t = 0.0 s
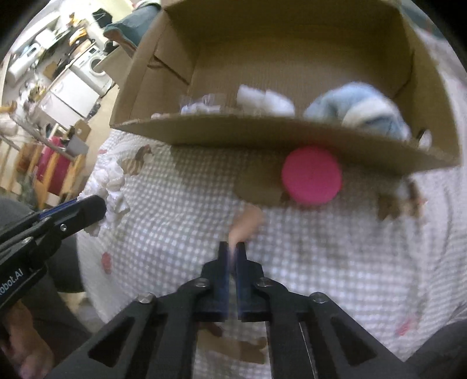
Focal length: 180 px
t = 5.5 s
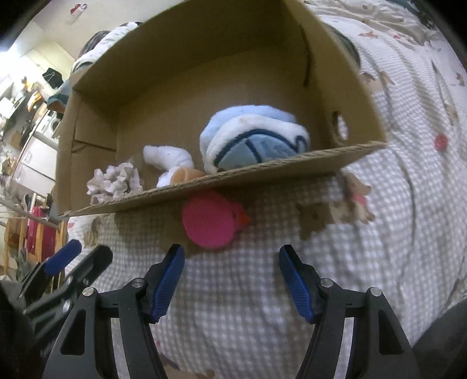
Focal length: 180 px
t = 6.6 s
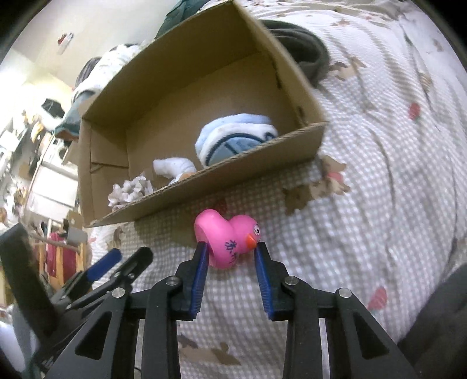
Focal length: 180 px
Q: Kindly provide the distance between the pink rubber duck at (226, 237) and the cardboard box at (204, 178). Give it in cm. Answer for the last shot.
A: The distance is about 4.3 cm.
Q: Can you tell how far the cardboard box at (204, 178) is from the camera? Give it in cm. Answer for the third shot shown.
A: Depth: 12.4 cm.
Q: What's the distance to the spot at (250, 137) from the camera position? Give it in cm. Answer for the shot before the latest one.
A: 8.7 cm, roughly.
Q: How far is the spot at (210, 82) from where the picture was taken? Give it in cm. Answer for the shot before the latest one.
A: It's about 18.1 cm away.
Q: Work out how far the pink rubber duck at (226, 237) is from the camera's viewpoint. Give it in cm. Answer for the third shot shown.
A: The depth is 11.8 cm.
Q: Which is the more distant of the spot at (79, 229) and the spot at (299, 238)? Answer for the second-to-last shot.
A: The spot at (79, 229) is deeper.
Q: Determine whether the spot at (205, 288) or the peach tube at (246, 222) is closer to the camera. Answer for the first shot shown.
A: The spot at (205, 288), I think.
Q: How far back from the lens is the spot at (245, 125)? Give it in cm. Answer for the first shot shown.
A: It's 10.3 cm away.
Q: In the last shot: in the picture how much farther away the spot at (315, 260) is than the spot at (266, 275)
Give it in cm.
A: Looks like 3.3 cm.
